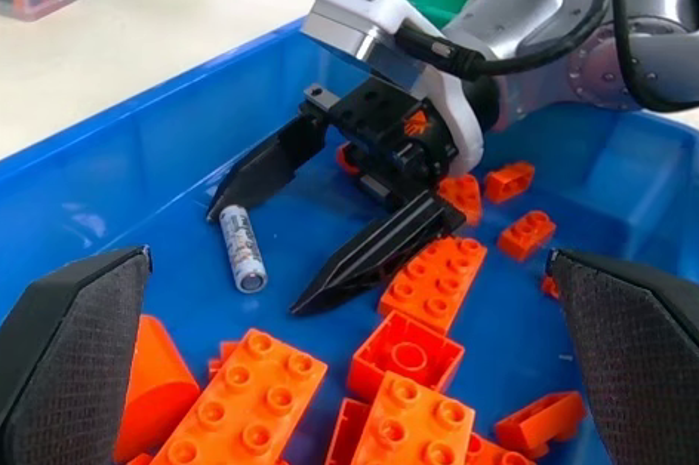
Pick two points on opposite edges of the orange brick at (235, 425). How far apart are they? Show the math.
True size: about 3.0 cm
Edges: (196, 404), (282, 450)
Size in pixels = sqrt((282 - 196)^2 + (450 - 404)^2) = 98 px
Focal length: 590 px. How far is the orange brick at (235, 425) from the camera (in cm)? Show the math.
Distance = focal length * true size / size in pixels = 590 * 3.0 / 98 = 18.1 cm
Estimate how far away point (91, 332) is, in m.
0.08
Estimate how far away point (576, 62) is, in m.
0.26
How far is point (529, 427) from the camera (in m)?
0.19
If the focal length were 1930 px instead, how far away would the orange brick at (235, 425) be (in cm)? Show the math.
Distance = focal length * true size / size in pixels = 1930 * 3.0 / 98 = 59.1 cm
